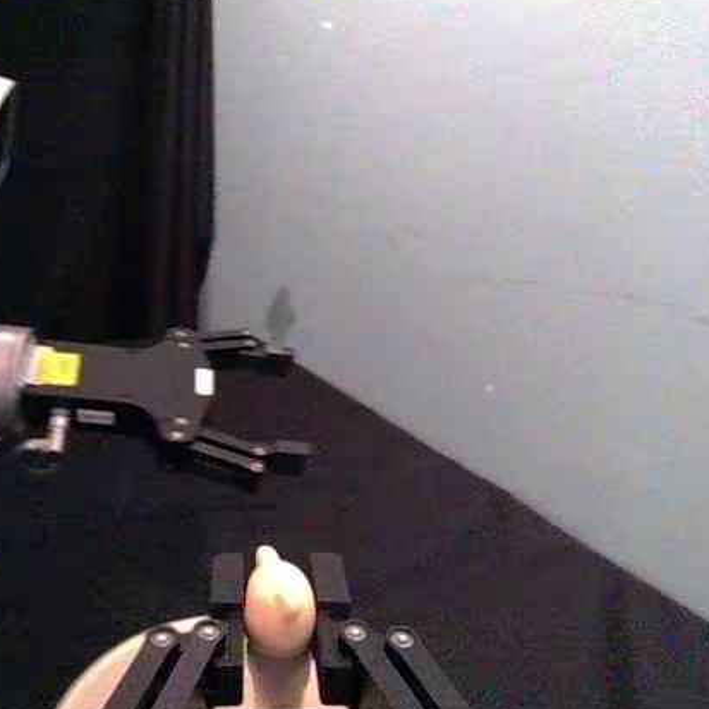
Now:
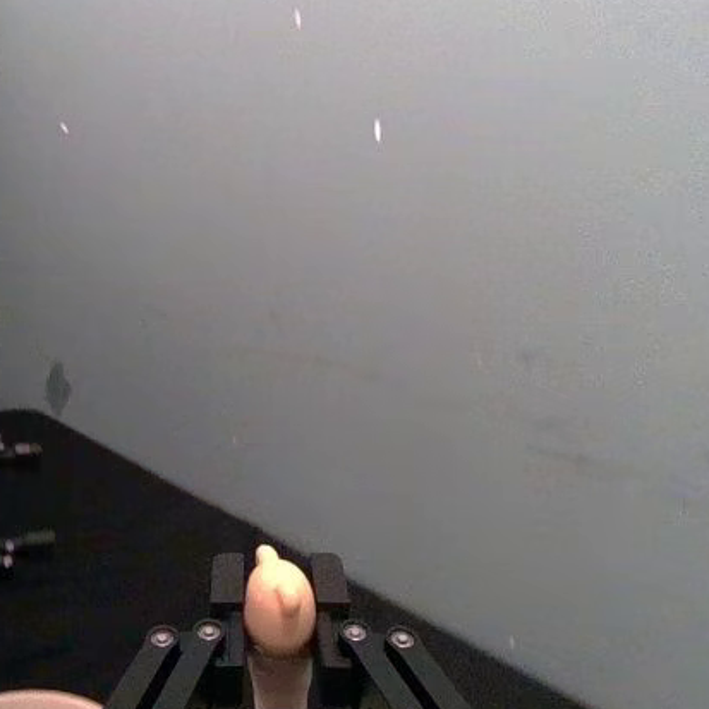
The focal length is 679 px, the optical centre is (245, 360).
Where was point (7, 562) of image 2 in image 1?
[256, 467]
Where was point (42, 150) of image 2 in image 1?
[297, 54]
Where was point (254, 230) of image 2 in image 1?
[564, 130]
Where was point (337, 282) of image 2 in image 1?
[683, 193]
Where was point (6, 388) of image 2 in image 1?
[223, 313]
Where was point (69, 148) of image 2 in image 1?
[330, 49]
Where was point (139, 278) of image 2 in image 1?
[396, 195]
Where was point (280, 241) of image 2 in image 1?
[601, 142]
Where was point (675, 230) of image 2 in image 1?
out of view
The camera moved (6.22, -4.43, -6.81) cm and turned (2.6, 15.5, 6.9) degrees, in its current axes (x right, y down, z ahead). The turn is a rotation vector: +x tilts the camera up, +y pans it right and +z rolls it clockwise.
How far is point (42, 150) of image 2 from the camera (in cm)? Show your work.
Match in image 1: (297, 54)
Lens distortion: small
With the camera's turn undone = (297, 54) rotated by (-2.6, -15.5, -6.9) degrees = (77, 91)
Parallax in y = 91 − 150 = -59 px
Pixels from centre = 91 − 360 = -269 px
Depth = (focal length × move down − pixels from centre × move ahead) / parallax = (679 × (-4.43) − (-269) × (-6.81)) / (-59) = (-3007.97 − 1831.89) / (-59) = -4839.86 / (-59) = 82.0 cm
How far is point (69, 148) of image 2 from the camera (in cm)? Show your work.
Match in image 1: (330, 49)
Lens distortion: small
With the camera's turn undone = (330, 49) rotated by (-2.6, -15.5, -6.9) degrees = (110, 86)
Parallax in y = 86 − 148 = -62 px
Pixels from centre = 86 − 360 = -274 px
Depth = (focal length × move down − pixels from centre × move ahead) / parallax = (679 × (-4.43) − (-274) × (-6.81)) / (-62) = (-3007.97 − 1865.94) / (-62) = -4873.91 / (-62) = 78.6 cm
